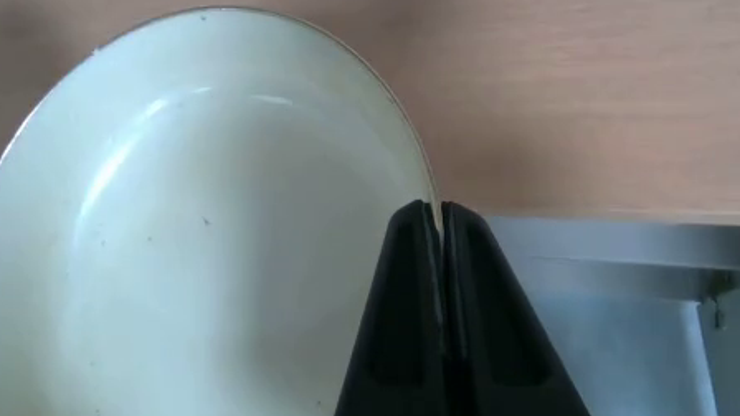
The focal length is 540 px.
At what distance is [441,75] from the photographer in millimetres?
266

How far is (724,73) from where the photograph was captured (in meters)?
0.22

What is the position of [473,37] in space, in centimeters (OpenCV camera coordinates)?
(5.1, -8.4, 26.6)

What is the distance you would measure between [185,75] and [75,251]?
70mm

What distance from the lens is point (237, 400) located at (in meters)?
0.16

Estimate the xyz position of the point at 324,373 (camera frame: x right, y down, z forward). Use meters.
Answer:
(-0.013, 0.049, 0.157)

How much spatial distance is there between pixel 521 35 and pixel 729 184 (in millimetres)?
113

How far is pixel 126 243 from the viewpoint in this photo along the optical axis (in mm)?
183

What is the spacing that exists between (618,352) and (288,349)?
2.912ft

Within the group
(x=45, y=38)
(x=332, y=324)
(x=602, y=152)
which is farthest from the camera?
(x=45, y=38)

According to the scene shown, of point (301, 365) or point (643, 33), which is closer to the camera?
point (301, 365)

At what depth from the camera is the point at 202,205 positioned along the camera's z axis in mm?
178

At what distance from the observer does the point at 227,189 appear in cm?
17.7

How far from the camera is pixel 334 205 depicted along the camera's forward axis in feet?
0.54

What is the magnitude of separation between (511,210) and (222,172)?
12.3 cm

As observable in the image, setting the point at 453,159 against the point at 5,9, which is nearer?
the point at 453,159

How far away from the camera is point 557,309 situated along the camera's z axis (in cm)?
93.8
